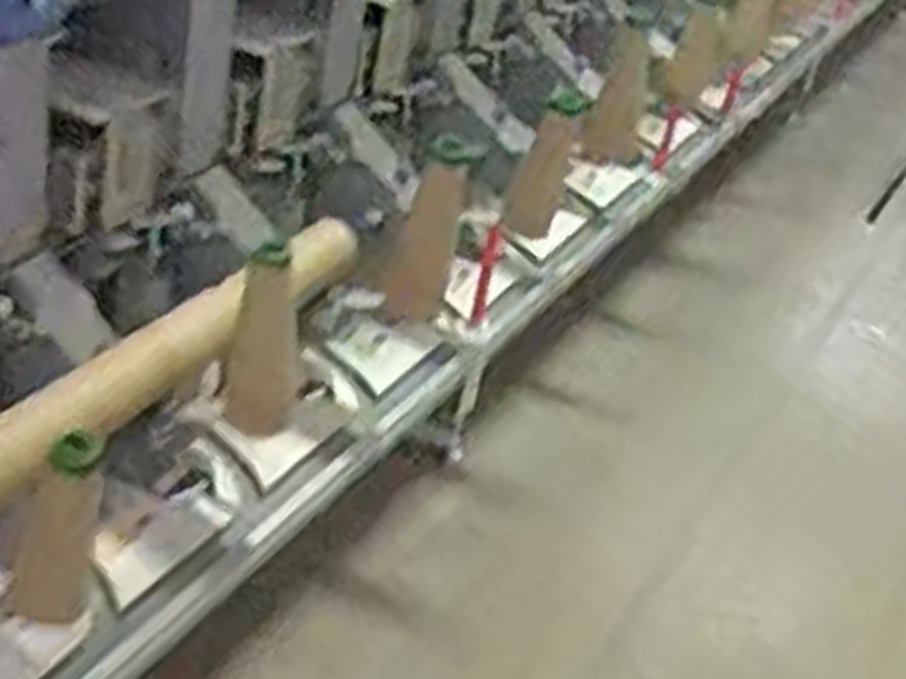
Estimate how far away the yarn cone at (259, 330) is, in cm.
125.7
